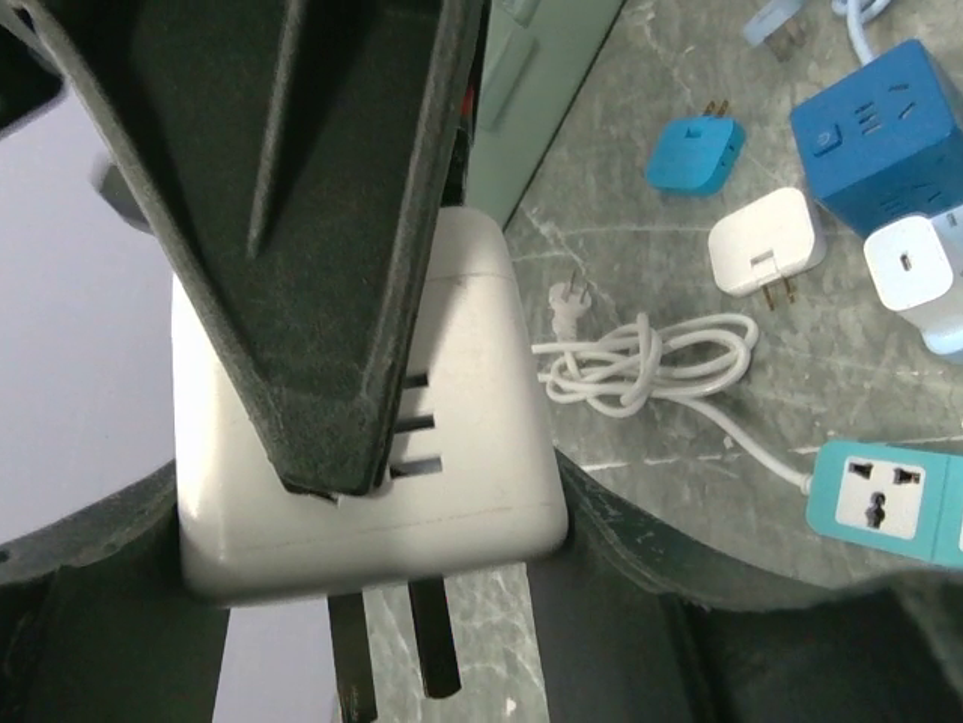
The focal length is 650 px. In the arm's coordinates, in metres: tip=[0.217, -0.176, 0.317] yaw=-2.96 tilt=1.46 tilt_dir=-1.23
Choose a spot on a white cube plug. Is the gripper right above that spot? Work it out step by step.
White cube plug: at (480, 414)
Spot straight below the gripper: (941, 583)
Offset right in the image ≈ 0.049 m, ignoring height (the point only appears left of the landing spot because of the viewpoint)
Offset up in the image ≈ -0.014 m, ignoring height (the point only appears above the landing spot because of the viewpoint)
Image right, in the arm's axes = (cos(yaw), sin(yaw)) = (cos(-2.96), sin(-2.96)) = (-0.984, -0.181)
Image up, in the arm's axes = (-sin(yaw), cos(yaw)) = (0.181, -0.984)
Move = offset right × image right + offset up × image up = 0.049 × (-0.984, -0.181) + (-0.014) × (0.181, -0.984) = (-0.051, 0.005) m
Target = tip + move = (0.217, -0.176) + (-0.051, 0.005) = (0.166, -0.171) m
Length of the move = √((-0.051)² + 0.005²) = 0.051 m
Lined up (within 0.02 m)? 0.051 ≥ 0.02, so no
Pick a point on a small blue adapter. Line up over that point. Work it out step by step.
Small blue adapter: at (694, 154)
Spot straight below the gripper: (941, 583)
Offset right in the image ≈ -0.052 m
Offset up in the image ≈ 0.308 m
Image right, in the arm's axes = (cos(yaw), sin(yaw)) = (cos(-2.96), sin(-2.96)) = (-0.984, -0.181)
Image up, in the arm's axes = (-sin(yaw), cos(yaw)) = (0.181, -0.984)
Move = offset right × image right + offset up × image up = -0.052 × (-0.984, -0.181) + 0.308 × (0.181, -0.984) = (0.107, -0.294) m
Target = tip + move = (0.217, -0.176) + (0.107, -0.294) = (0.324, -0.470) m
Length of the move = √(0.107² + (-0.294)²) = 0.313 m
Already lined up (within 0.02 m)? 0.313 ≥ 0.02, so no
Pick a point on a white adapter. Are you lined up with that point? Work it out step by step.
White adapter: at (766, 249)
Spot straight below the gripper: (941, 583)
Offset right in the image ≈ -0.025 m
Offset up in the image ≈ 0.204 m
Image right, in the arm's axes = (cos(yaw), sin(yaw)) = (cos(-2.96), sin(-2.96)) = (-0.984, -0.181)
Image up, in the arm's axes = (-sin(yaw), cos(yaw)) = (0.181, -0.984)
Move = offset right × image right + offset up × image up = -0.025 × (-0.984, -0.181) + 0.204 × (0.181, -0.984) = (0.062, -0.196) m
Target = tip + move = (0.217, -0.176) + (0.062, -0.196) = (0.279, -0.372) m
Length of the move = √(0.062² + (-0.196)²) = 0.206 m
Lined up (within 0.02 m)? 0.206 ≥ 0.02, so no
